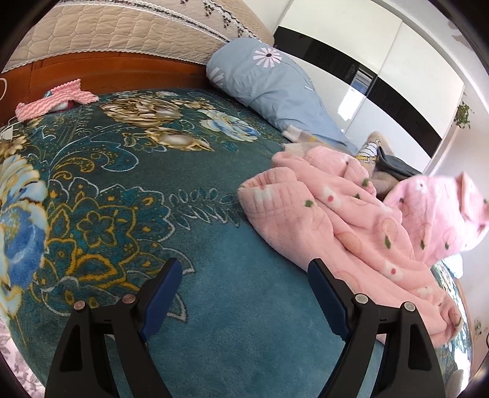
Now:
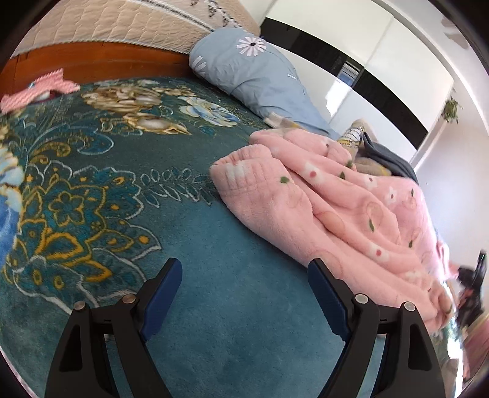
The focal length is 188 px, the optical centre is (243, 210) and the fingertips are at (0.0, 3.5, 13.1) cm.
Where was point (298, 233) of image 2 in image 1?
[321, 254]
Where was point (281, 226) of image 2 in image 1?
[306, 249]
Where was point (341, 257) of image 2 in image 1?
[360, 276]
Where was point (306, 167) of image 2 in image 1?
[324, 192]
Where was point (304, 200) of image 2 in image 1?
[326, 222]
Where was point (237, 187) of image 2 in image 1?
[265, 210]
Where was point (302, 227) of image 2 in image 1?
[324, 249]
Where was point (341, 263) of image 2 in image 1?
[359, 282]
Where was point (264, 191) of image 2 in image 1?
[290, 214]
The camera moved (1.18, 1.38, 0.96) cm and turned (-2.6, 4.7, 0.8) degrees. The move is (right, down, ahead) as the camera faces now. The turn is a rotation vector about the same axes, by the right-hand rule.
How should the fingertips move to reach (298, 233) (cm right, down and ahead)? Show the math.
Match in image 1: (321, 254)
Lens distortion: too large to triangulate
Depth by eye ≈ 15.9 cm
Right of the camera ≈ 4.9 cm
Down from the camera ≈ 2.0 cm
Offset = (right, down, depth) − fingertips = (4.9, 2.0, 15.9) − (0.0, 3.5, 13.1) = (4.9, -1.5, 2.8) cm
Is that point where the fingertips would close? no
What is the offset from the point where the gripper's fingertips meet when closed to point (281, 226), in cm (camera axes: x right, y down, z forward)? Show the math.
Match in image 1: (306, 249)
Lens distortion: too large to triangulate
Depth by eye ≈ 16.2 cm
Right of the camera = (x − centre x) × depth ÷ focal length = (281 − 243) × 16.2 ÷ 188 = 3.3 cm
Down from the camera = (y − centre y) × depth ÷ focal length = (226 − 210) × 16.2 ÷ 188 = 1.4 cm
Offset = (right, down, depth) − fingertips = (3.3, 1.4, 16.2) − (0.0, 3.5, 13.1) = (3.3, -2.1, 3.1) cm
Is that point where the fingertips would close? no
